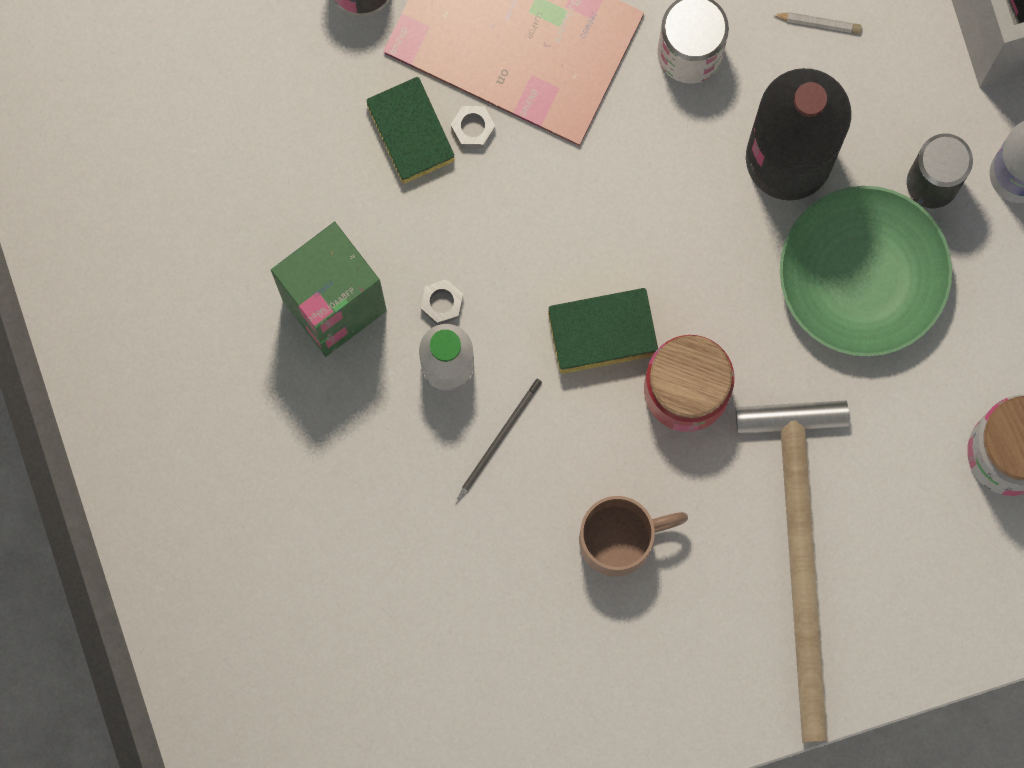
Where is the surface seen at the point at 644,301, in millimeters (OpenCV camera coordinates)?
(131, -82, 4155)

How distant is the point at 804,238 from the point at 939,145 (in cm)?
18.3

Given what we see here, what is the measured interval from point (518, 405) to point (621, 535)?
165mm

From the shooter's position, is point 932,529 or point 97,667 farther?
point 932,529

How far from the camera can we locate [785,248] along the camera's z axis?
4.16 meters

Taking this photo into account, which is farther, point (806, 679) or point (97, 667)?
point (806, 679)

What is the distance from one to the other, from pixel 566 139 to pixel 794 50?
247 millimetres

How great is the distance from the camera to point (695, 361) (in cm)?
407.9

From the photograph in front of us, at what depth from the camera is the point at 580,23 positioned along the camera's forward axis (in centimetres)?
421.9

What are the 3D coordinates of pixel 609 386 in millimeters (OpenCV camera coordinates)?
(97, 2, 4185)

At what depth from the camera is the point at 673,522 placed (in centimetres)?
409.7

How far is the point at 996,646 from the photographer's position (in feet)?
13.62

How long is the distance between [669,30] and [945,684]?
0.70 m

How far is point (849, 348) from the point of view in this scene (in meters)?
4.16

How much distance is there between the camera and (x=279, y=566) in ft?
13.66

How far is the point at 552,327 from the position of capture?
415.2 centimetres
